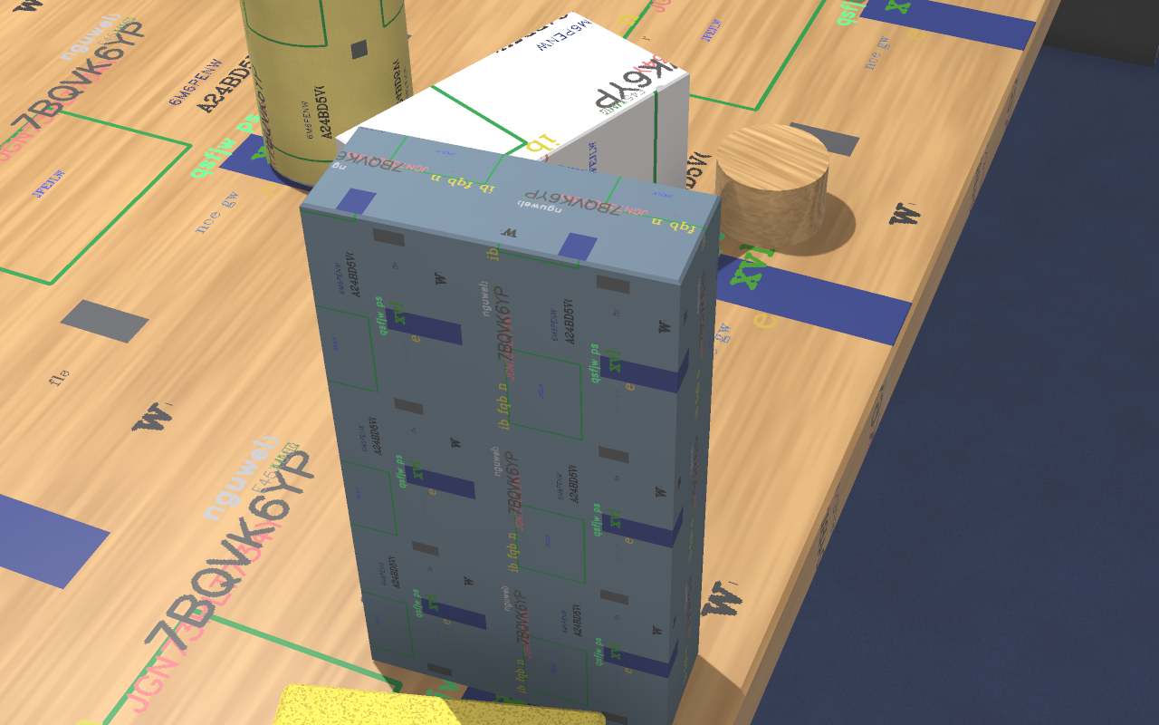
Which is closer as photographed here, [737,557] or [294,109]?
[737,557]

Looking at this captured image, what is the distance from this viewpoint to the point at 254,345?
0.654 metres

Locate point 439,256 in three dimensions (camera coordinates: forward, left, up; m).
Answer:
(0.414, 0.034, 0.026)

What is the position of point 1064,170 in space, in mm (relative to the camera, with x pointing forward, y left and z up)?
(1862, -530, 209)

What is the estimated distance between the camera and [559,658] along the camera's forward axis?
50.8 centimetres

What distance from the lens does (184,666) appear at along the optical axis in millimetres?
543

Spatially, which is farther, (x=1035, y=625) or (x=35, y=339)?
(x=1035, y=625)

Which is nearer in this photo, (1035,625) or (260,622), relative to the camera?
(260,622)

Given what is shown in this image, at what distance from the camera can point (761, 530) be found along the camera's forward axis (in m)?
0.581

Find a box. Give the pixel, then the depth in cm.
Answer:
[521, 416], 44.3 cm

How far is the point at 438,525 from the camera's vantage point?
0.485 m

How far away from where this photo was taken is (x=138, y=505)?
59.4 cm

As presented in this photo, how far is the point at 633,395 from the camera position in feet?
1.390

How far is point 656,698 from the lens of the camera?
50.5 centimetres

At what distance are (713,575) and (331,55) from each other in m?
0.263

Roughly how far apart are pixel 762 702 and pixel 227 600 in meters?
0.857

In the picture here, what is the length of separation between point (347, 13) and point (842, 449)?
256 mm

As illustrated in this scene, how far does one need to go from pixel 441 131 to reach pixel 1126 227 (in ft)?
4.327
